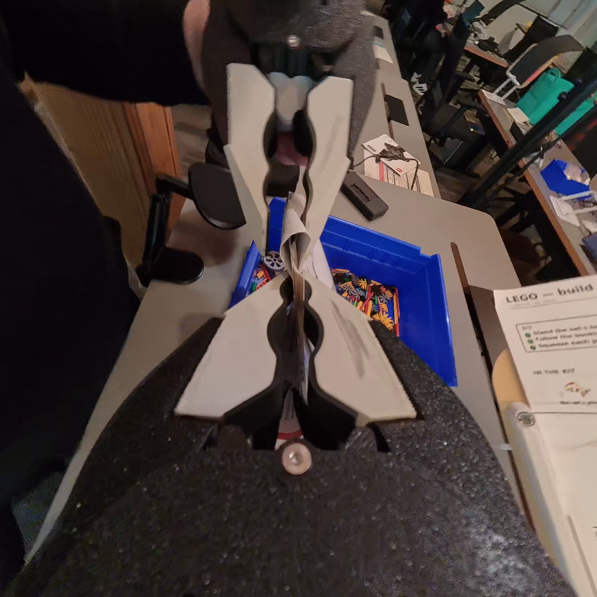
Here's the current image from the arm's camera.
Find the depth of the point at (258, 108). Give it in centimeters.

13.7 centimeters or so.

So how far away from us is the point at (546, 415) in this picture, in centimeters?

About 22.3 centimeters from the camera.

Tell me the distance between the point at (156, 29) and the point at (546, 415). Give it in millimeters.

It's about 470 millimeters.

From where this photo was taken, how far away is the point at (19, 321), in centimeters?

Maybe 18.2 centimeters.

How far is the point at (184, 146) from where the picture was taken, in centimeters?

Roughly 191.4 centimeters.

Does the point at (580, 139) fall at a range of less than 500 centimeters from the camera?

Yes.

